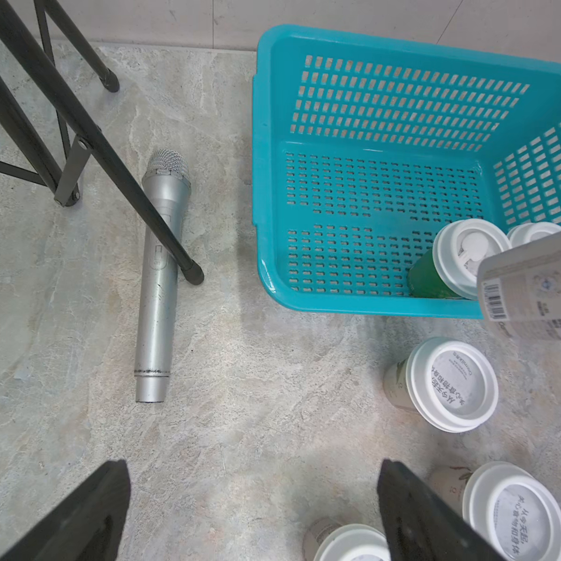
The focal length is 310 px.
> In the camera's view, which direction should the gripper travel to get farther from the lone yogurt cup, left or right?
Left
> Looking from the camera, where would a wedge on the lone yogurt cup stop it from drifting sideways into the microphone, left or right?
Left
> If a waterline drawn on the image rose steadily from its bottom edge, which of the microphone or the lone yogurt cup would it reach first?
The lone yogurt cup
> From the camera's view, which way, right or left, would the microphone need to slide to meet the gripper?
Right
